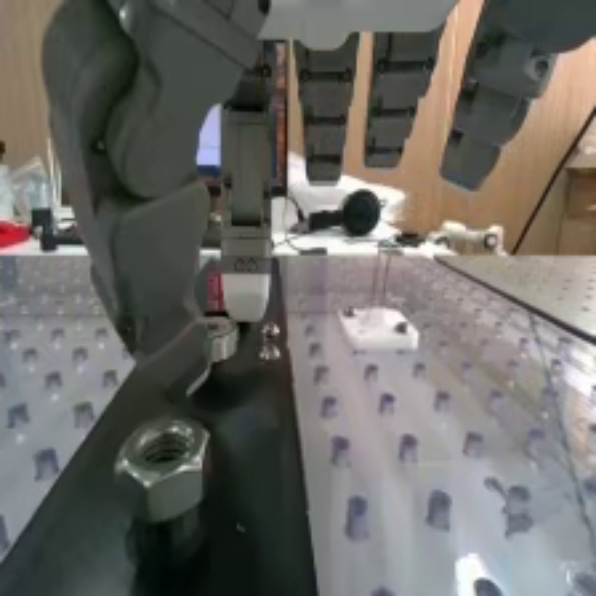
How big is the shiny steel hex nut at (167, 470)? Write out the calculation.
Actual span ≈ 1.8 cm
Edges: (115, 466), (202, 474)
Span in pixels = √((202 − 115)² + (474 − 466)²) = 87 px
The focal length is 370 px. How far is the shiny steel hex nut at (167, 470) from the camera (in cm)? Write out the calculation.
Distance from the camera = focal length × actual span ÷ span in pixels = 370 × 1.8 ÷ 87 = 7.7 cm
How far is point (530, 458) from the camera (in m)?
0.12
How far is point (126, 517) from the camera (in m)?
0.09
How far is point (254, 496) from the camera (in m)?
0.09
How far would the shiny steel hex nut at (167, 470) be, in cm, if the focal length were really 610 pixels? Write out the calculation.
Distance from the camera = focal length × actual span ÷ span in pixels = 610 × 1.8 ÷ 87 = 12.6 cm
